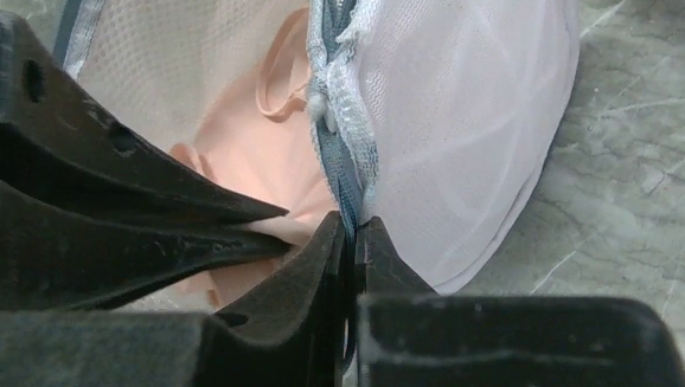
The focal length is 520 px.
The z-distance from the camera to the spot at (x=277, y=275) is 9.8 cm.
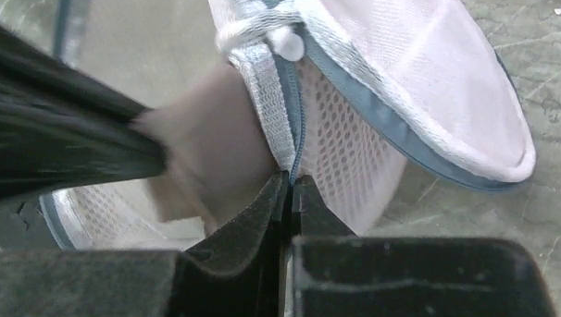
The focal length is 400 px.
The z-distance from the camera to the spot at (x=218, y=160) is 12.5 cm.
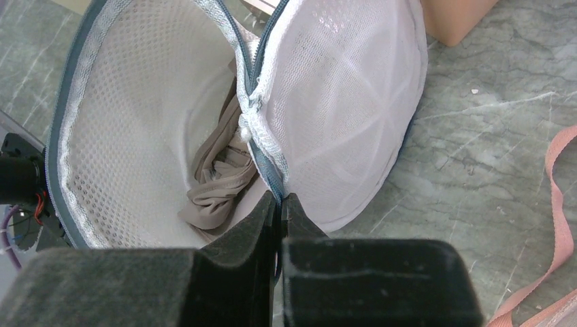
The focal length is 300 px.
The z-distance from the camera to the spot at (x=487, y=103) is 21.3 cm.
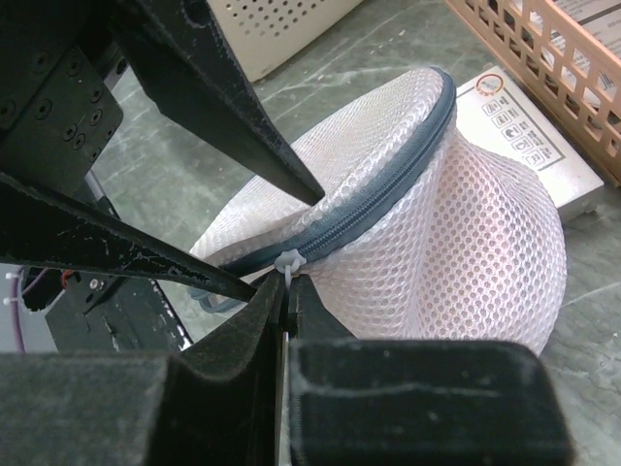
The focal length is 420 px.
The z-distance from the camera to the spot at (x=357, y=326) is 15.1 cm.
